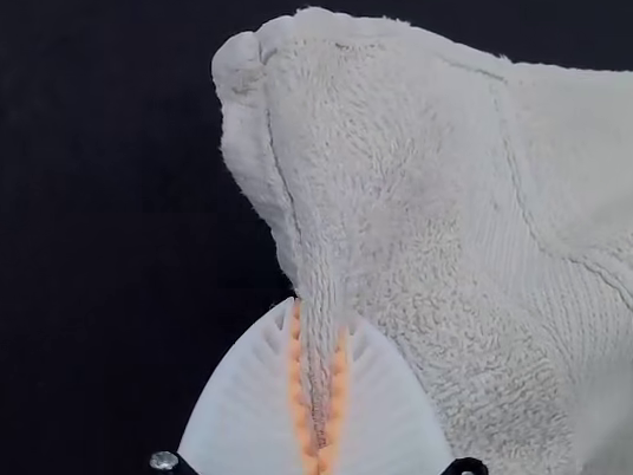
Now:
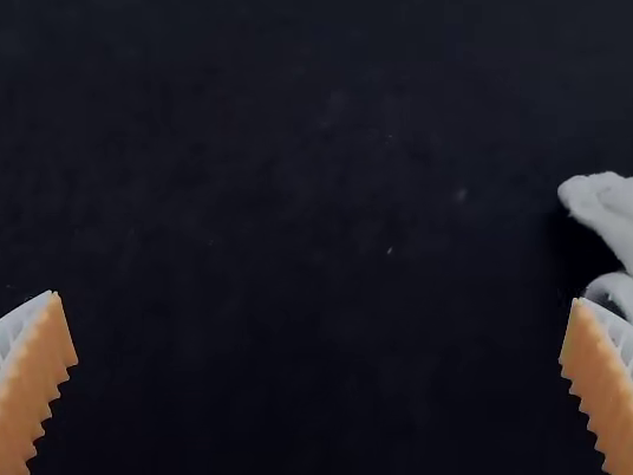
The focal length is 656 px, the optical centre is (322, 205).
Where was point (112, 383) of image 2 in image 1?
out of view
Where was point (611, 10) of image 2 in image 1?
out of view
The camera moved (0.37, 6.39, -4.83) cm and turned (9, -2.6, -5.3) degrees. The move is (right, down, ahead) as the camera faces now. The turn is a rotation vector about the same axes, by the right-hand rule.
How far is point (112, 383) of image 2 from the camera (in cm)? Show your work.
In image 1: out of view, so can't triangulate
Estimated depth ≈ 18.2 cm
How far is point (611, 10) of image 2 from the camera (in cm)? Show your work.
In image 1: out of view, so can't triangulate
Estimated depth ≈ 30.8 cm
